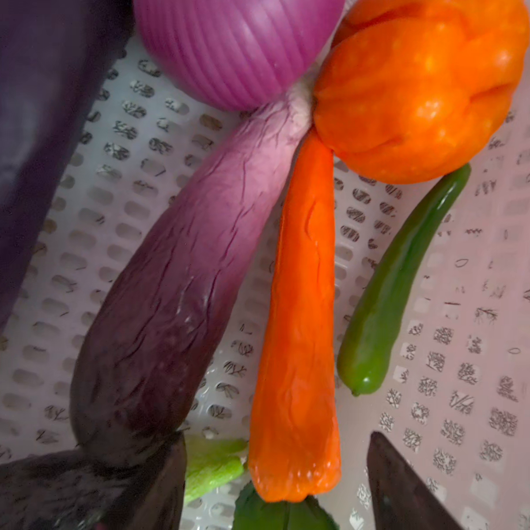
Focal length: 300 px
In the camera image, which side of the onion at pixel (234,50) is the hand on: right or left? Right.
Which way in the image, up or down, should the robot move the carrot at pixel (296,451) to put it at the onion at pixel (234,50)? Up.
